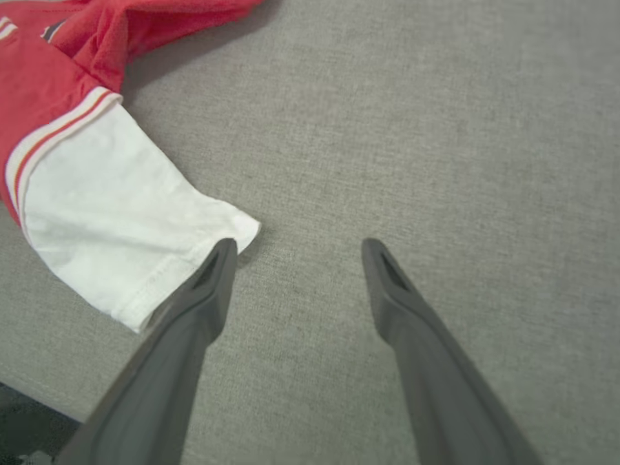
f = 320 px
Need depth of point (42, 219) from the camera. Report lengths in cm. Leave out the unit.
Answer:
14.8
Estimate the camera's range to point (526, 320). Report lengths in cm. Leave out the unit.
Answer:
15.1
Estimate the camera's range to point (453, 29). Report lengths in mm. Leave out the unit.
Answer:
204
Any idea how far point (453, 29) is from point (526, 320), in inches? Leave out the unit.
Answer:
7.1
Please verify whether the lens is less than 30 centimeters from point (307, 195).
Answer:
yep
